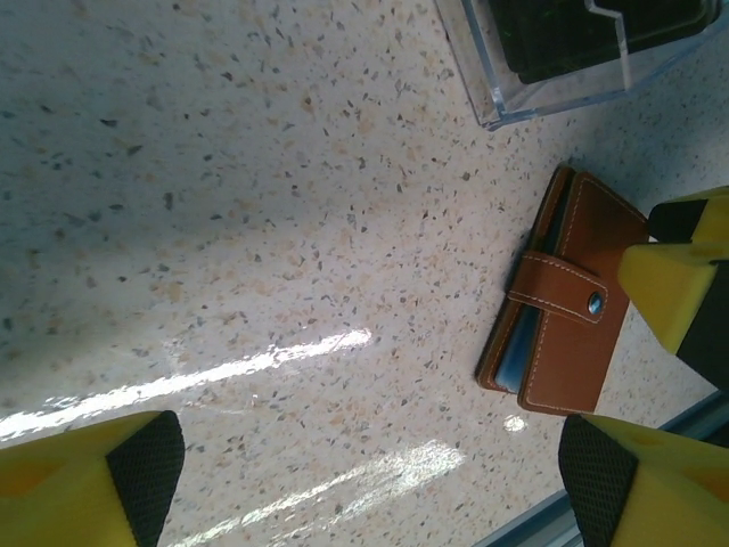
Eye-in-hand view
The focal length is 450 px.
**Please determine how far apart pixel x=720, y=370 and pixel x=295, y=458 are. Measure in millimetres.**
148

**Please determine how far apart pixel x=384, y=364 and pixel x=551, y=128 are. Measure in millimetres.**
120

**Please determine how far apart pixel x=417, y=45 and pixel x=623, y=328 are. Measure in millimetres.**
209

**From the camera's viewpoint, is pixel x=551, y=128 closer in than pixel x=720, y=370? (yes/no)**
no

